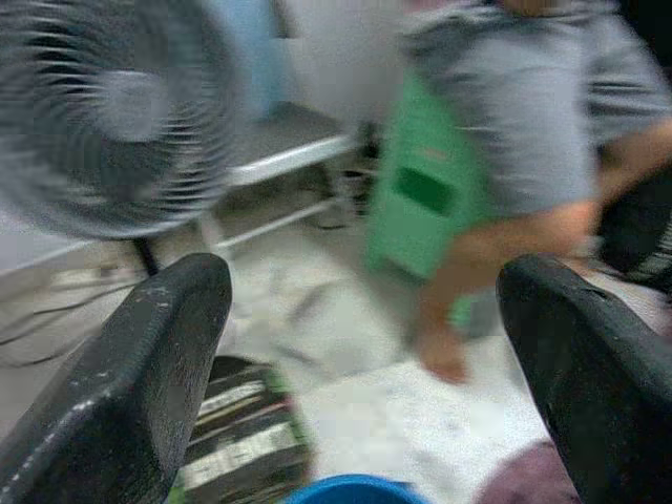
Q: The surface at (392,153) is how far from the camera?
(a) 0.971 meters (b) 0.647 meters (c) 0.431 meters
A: a
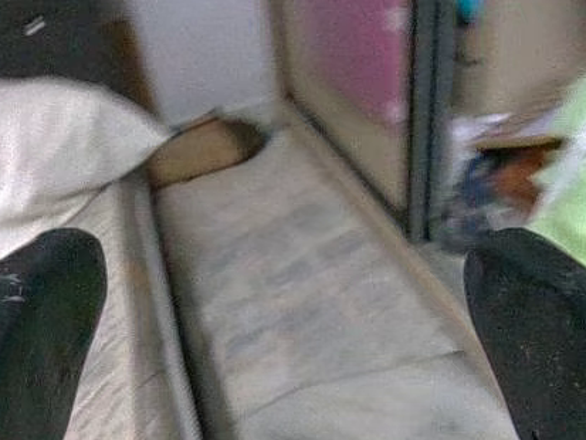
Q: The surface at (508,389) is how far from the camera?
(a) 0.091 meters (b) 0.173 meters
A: a
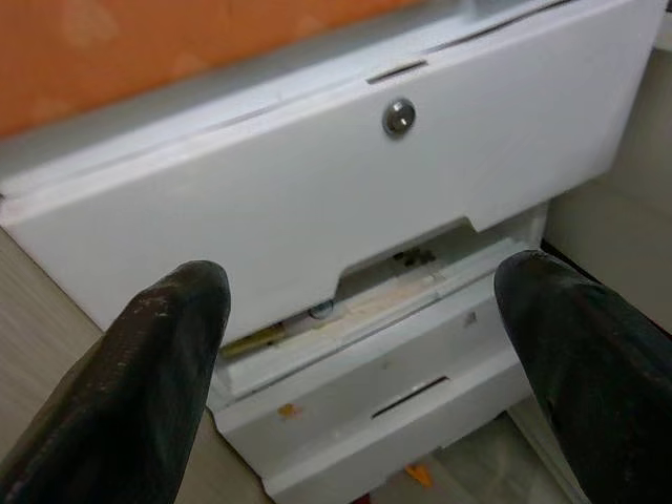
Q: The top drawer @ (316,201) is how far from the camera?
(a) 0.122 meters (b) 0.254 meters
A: b
